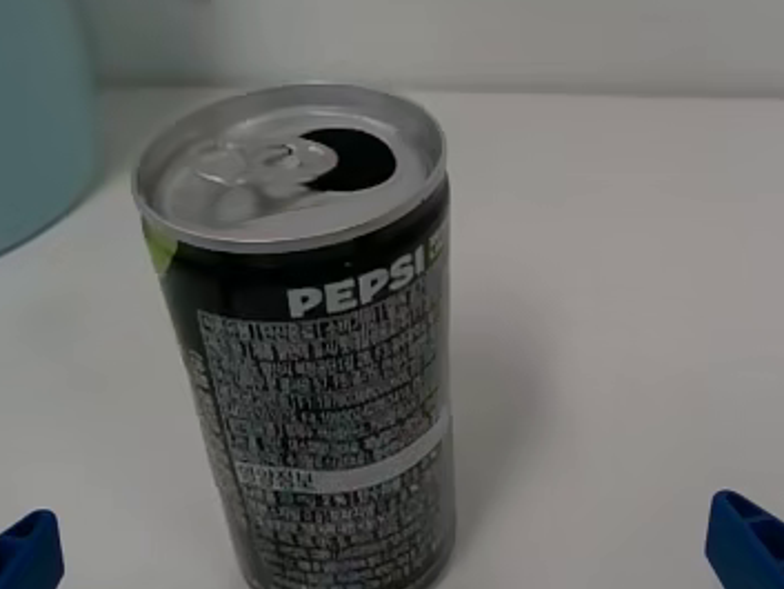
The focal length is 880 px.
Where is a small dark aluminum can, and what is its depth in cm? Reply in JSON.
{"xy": [307, 347], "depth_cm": 13.9}
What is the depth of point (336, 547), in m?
0.172
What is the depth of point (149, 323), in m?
0.282
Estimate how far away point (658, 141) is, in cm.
35.3
